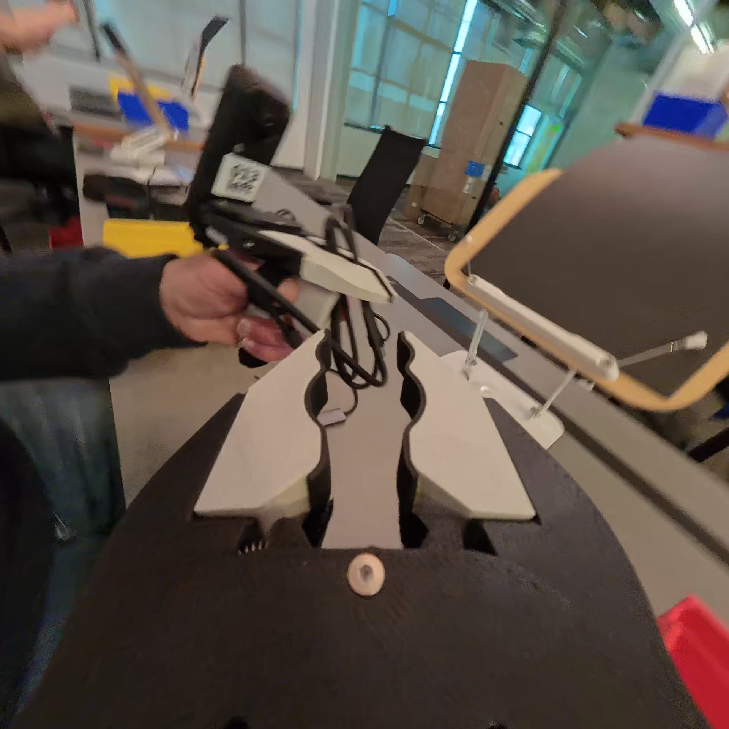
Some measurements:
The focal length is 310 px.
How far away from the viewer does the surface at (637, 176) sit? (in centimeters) 43.1
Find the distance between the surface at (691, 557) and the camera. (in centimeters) 38.5
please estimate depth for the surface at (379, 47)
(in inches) 173.4
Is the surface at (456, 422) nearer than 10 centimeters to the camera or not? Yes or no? Yes.
